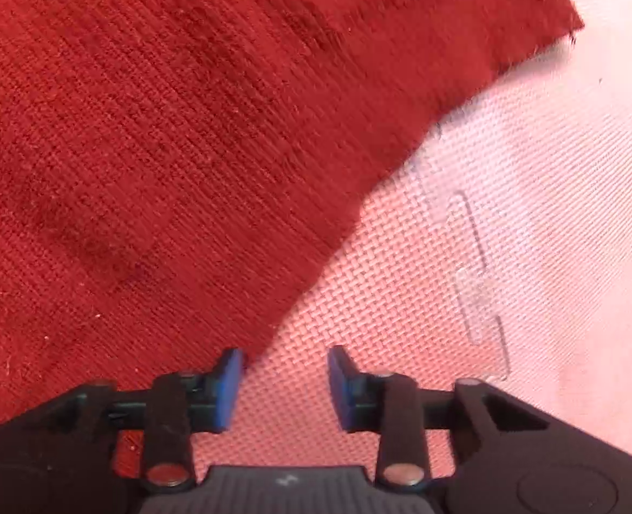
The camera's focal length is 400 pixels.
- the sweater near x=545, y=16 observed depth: 21 cm
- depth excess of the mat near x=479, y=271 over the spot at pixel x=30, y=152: 9 cm
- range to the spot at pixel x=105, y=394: 8 cm
